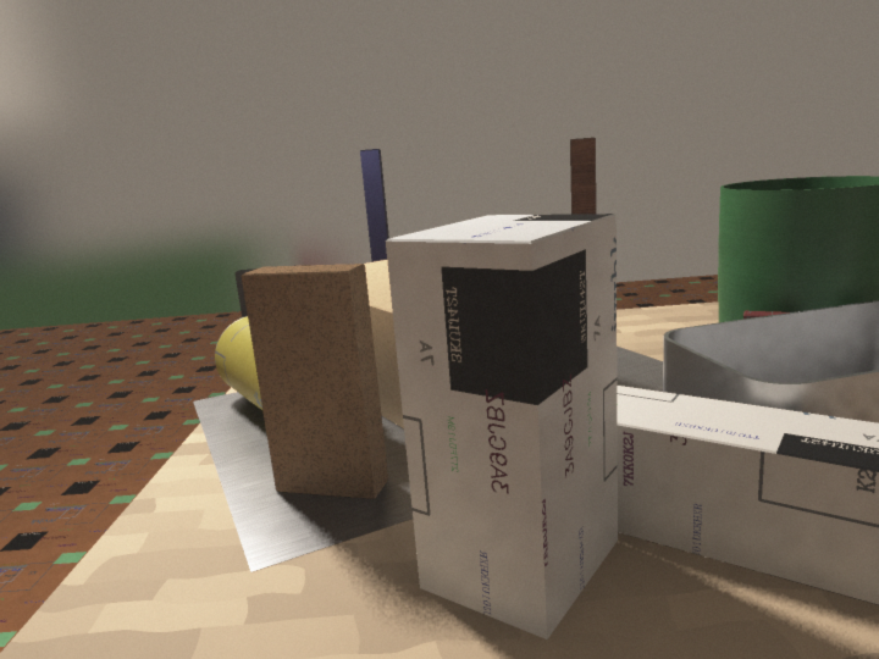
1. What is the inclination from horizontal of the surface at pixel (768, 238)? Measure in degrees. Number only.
90
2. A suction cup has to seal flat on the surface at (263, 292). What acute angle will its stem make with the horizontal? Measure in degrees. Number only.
0
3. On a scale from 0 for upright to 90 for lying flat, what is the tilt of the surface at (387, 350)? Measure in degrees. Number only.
0
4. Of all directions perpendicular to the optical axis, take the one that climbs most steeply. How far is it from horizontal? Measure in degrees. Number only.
75
